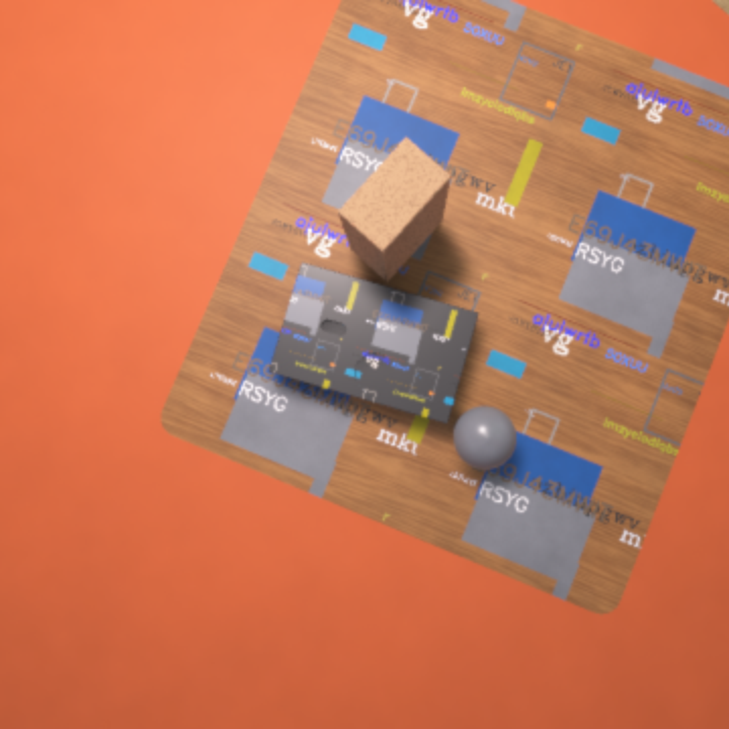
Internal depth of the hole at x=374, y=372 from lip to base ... 0.004 meters
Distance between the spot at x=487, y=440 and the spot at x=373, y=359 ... 0.095 meters
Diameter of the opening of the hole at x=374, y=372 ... 0.027 meters
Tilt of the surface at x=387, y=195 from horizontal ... 0°
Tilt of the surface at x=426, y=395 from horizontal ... 0°
